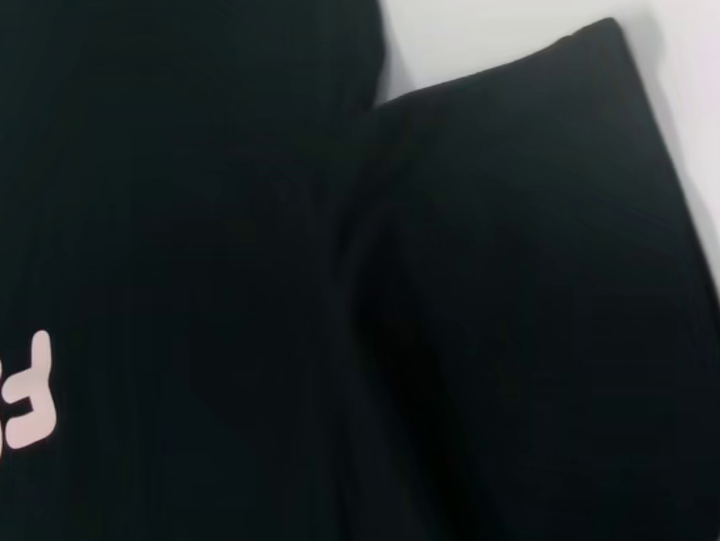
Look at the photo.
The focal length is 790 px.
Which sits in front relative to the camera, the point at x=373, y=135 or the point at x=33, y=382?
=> the point at x=373, y=135
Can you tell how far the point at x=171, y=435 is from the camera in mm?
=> 299 millimeters
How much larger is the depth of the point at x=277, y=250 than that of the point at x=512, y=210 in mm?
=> 47 millimeters
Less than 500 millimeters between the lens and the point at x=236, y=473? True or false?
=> true
